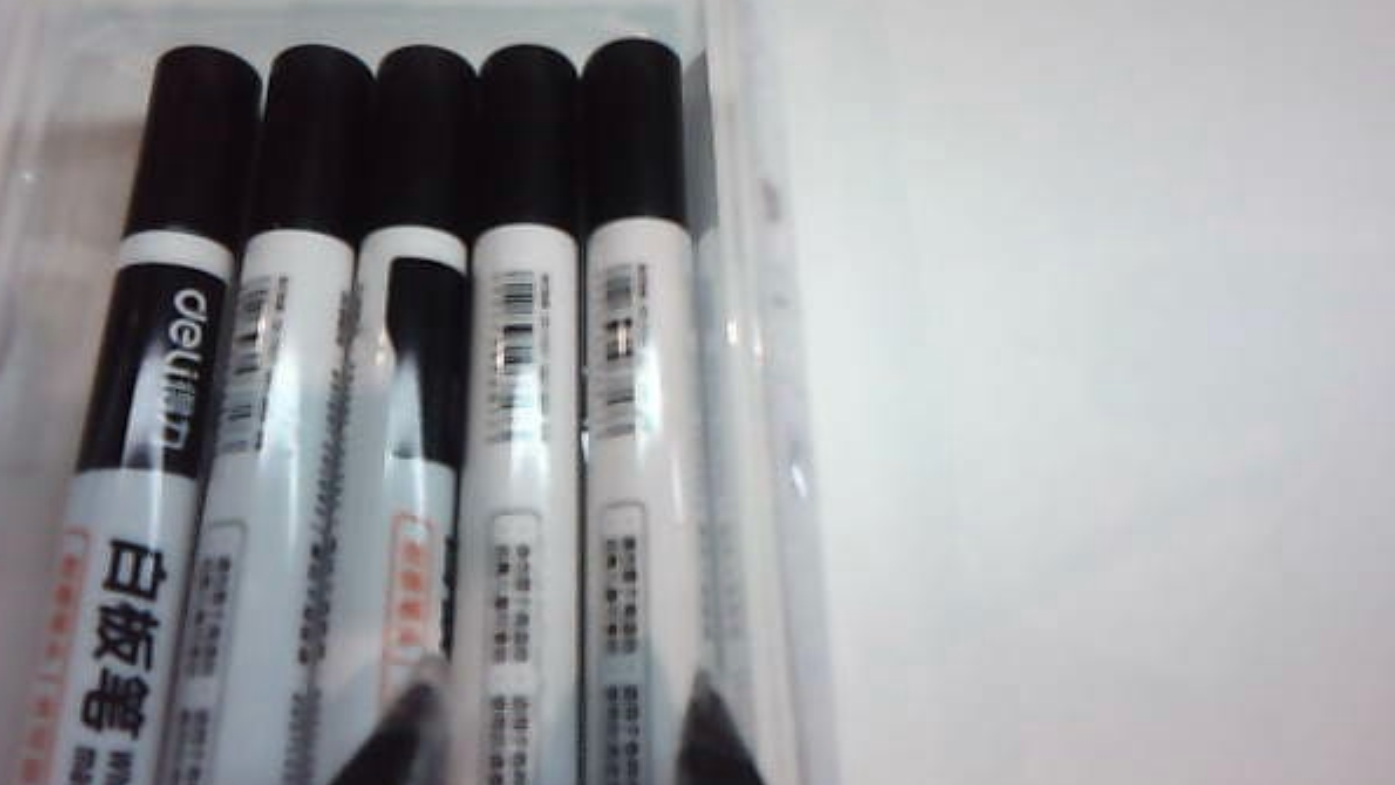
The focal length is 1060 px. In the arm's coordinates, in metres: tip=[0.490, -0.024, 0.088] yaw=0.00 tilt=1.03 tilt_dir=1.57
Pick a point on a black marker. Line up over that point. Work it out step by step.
Black marker: at (638, 317)
Spot straight below the gripper: (579, 757)
Gap right in the picture ≈ 0.005 m
Gap up in the picture ≈ 0.053 m
Picture right, in the arm's axes = (cos(yaw), sin(yaw)) = (cos(0.00), sin(0.00)) = (1.000, 0.000)
Picture up, in the arm's axes = (-sin(yaw), cos(yaw)) = (0.000, 1.000)
Move = gap right * picture right + gap up * picture up = 0.005 * (1.000, 0.000) + 0.053 * (0.000, 1.000) = (0.005, 0.053) m
Goal = tip + move = (0.490, -0.024) + (0.005, 0.053) = (0.495, 0.029) m
Distance to move = sqrt(0.005^2 + 0.053^2) = 0.053 m
Lined up to begin with (within 0.02 m)? 0.053 >= 0.02, so no
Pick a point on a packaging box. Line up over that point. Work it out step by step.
Packaging box: at (744, 10)
Spot straight below the gripper: (579, 757)
Gap right in the picture ≈ 0.021 m
Gap up in the picture ≈ 0.121 m
Picture right, in the arm's axes = (cos(yaw), sin(yaw)) = (cos(0.00), sin(0.00)) = (1.000, 0.000)
Picture up, in the arm's axes = (-sin(yaw), cos(yaw)) = (0.000, 1.000)
Move = gap right * picture right + gap up * picture up = 0.021 * (1.000, 0.000) + 0.121 * (0.000, 1.000) = (0.021, 0.121) m
Goal = tip + move = (0.490, -0.024) + (0.021, 0.121) = (0.511, 0.097) m
Distance to move = sqrt(0.021^2 + 0.121^2) = 0.123 m
Lined up to begin with (within 0.02 m)? 0.123 >= 0.02, so no
